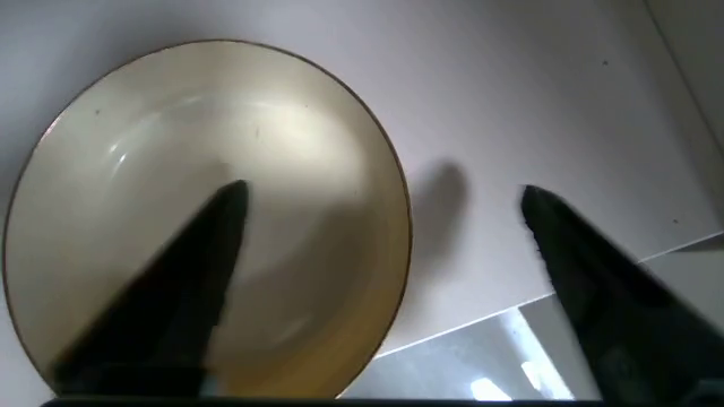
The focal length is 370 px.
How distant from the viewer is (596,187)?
169mm

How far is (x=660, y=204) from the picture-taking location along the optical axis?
17.0 centimetres

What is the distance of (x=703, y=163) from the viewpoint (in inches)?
6.70

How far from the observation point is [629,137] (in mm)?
170

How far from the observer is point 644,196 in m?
0.169

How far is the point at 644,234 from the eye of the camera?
16.9 centimetres

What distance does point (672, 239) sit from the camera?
170 mm

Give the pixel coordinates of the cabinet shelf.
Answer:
(509,102)

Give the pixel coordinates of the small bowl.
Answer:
[170, 136]

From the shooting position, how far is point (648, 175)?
0.556ft
